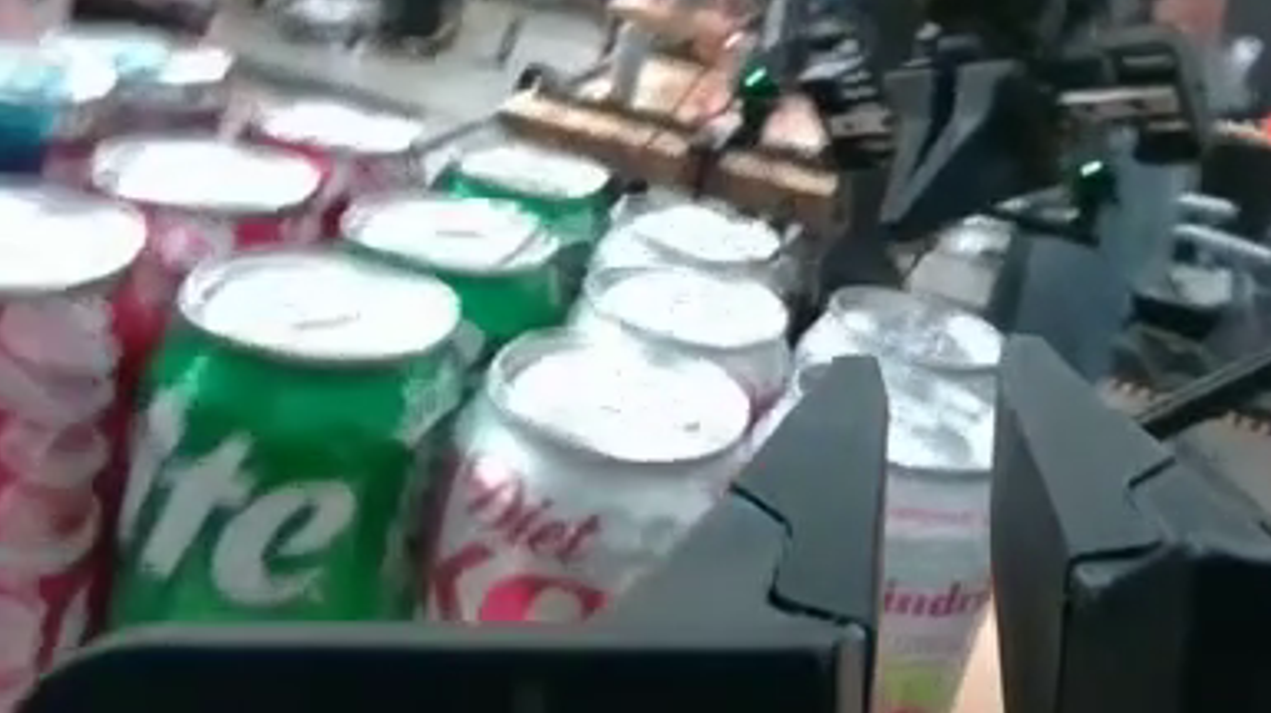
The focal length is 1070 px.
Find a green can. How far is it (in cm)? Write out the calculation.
Pixel: (305, 377)
Opposite edges: (136, 424), (429, 470)
Apparent size = √((429 - 136)² + (470 - 424)²) = 297 px
Actual size ≈ 5.5 cm
Depth = focal length · actual size / apparent size = 1070 · 5.5 / 297 = 19.8 cm
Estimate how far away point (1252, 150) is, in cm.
357.0
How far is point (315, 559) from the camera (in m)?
0.208
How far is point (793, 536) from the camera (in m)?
0.066
